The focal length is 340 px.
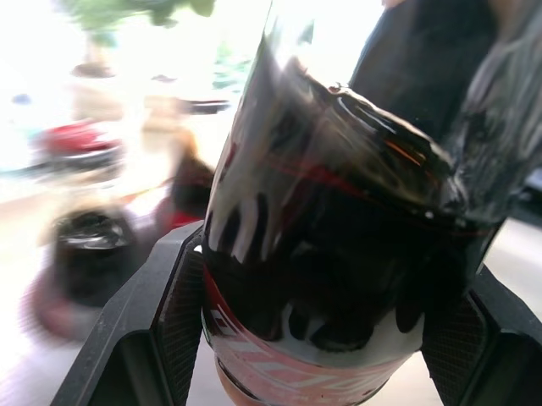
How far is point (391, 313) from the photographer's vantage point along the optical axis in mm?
62

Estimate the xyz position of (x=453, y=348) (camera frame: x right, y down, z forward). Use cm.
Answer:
(3.7, 2.9, 6.7)

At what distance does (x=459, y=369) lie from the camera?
65mm

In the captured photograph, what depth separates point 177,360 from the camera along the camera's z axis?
0.067m

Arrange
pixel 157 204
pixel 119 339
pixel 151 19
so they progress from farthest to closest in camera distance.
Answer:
pixel 151 19 → pixel 157 204 → pixel 119 339

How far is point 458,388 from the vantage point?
65 mm

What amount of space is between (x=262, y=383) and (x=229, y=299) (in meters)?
0.021

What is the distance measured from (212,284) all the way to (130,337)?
0.018 meters

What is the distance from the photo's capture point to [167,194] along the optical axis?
0.756 feet

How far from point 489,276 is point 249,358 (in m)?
0.054

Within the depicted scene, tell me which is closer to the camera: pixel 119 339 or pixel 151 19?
pixel 119 339

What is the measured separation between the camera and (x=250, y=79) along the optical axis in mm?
67

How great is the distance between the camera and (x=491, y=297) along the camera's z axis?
65 millimetres

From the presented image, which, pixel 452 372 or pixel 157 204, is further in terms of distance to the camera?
pixel 157 204

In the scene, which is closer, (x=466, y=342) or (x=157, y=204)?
(x=466, y=342)

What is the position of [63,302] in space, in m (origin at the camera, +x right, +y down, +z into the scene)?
(-0.101, 0.048, 0.159)

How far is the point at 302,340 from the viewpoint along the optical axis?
6.2 centimetres

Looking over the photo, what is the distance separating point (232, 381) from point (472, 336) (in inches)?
2.06

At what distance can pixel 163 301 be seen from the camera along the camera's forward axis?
0.062 metres

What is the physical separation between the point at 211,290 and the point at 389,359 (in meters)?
0.039

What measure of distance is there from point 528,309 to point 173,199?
7.96 inches

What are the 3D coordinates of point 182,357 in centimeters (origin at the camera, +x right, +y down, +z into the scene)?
(-1.9, 3.2, 6.9)

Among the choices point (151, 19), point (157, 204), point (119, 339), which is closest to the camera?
point (119, 339)
